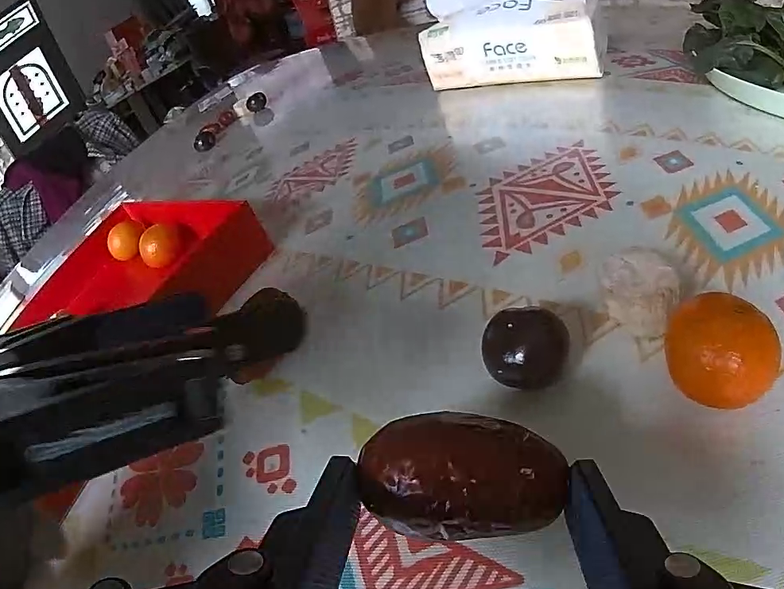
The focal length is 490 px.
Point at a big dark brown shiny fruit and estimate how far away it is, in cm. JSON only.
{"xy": [525, 343], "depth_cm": 14.8}
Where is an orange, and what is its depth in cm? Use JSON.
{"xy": [719, 343], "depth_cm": 12.0}
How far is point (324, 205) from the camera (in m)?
0.293
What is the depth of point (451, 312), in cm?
19.8
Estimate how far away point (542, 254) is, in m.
0.205
